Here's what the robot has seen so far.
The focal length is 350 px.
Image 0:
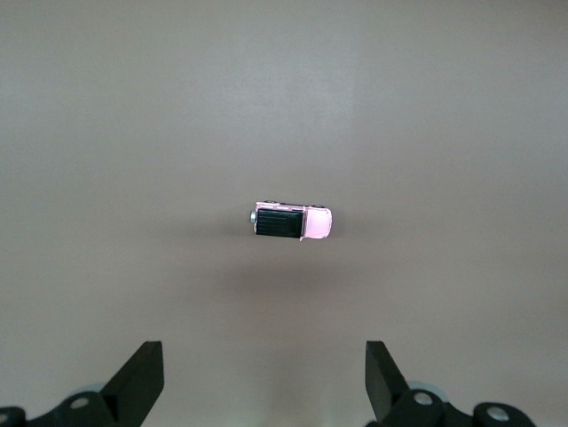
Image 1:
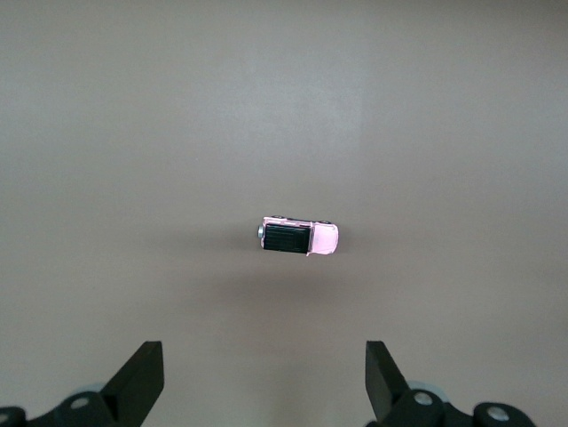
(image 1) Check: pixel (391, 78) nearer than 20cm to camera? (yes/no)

No

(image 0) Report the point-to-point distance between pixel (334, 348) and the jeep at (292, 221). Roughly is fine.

26cm

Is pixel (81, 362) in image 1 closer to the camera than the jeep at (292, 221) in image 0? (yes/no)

No

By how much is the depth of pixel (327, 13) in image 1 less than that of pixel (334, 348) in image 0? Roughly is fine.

10cm

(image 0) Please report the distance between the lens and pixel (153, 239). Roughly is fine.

59cm

